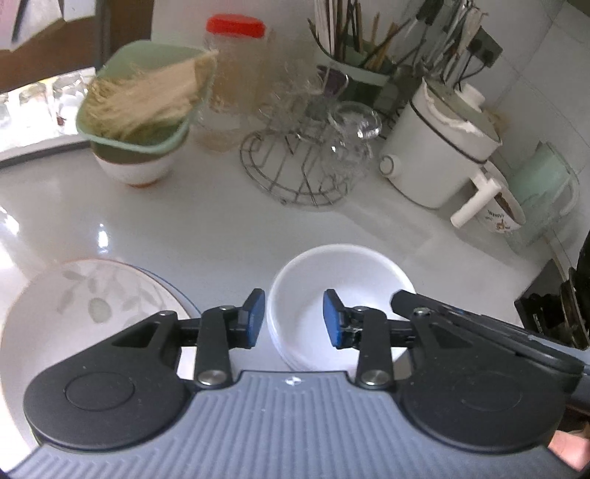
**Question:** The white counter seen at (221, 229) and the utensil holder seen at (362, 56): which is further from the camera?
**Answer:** The more distant is the utensil holder.

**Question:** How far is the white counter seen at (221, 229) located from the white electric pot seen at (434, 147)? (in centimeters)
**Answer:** Just about 32.1cm.

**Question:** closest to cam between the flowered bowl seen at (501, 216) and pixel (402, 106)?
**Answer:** That's the flowered bowl seen at (501, 216).

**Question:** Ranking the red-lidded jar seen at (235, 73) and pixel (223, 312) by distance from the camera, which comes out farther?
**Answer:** The red-lidded jar seen at (235, 73) is the more distant one.

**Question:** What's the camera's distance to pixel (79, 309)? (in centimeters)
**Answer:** Estimated at 17.3cm.

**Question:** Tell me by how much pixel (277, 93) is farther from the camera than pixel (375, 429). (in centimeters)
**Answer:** Pixel (277, 93) is farther by 28.9cm.

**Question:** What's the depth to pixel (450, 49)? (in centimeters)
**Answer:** 40.1cm or so.

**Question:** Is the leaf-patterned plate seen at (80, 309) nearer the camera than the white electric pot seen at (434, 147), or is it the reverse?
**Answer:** Closer: the leaf-patterned plate

